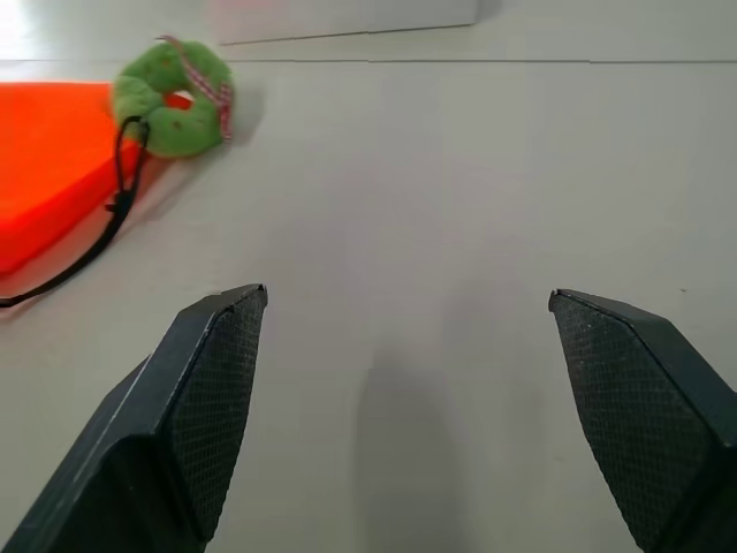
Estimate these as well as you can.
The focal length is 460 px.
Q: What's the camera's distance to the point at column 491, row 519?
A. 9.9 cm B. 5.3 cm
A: A
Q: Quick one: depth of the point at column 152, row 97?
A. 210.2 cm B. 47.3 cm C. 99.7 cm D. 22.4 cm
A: D
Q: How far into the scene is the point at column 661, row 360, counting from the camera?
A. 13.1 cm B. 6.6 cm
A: B
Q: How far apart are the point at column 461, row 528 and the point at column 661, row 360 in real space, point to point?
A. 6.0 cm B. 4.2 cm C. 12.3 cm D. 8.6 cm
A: A
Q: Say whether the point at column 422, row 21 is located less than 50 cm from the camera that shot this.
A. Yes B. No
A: A
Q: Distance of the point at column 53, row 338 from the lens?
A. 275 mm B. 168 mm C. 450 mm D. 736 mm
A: B
